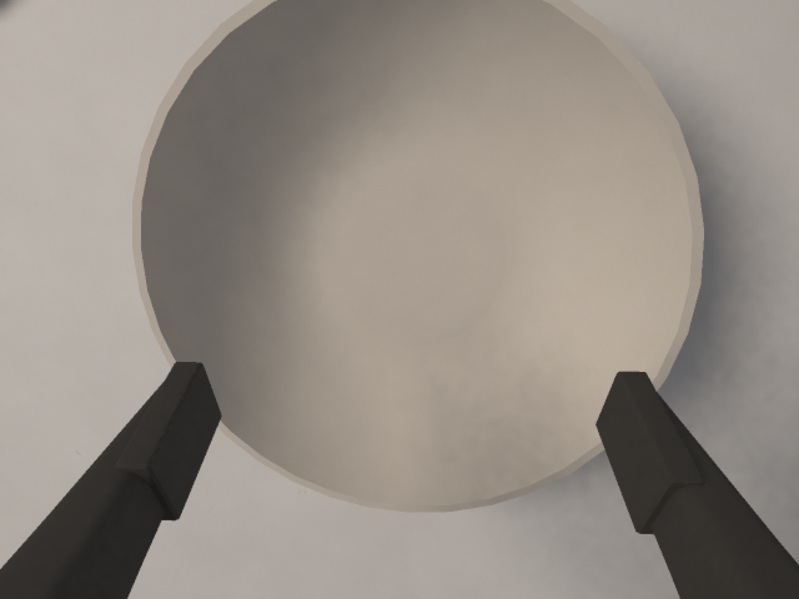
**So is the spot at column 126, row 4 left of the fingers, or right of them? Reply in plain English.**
To center on the spot at column 126, row 4, the arm must translate left.

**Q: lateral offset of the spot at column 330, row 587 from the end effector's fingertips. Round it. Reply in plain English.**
Laterally, the spot at column 330, row 587 lies away from the gripper tips by 4 cm to the left.

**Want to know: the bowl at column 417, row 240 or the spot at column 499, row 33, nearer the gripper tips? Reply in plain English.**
Between the bowl and the spot at column 499, row 33, my fingertips are closest to the bowl.

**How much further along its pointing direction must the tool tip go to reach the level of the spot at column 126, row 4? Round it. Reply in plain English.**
The approach-axis offset between the TCP and the spot at column 126, row 4 is 12 cm.

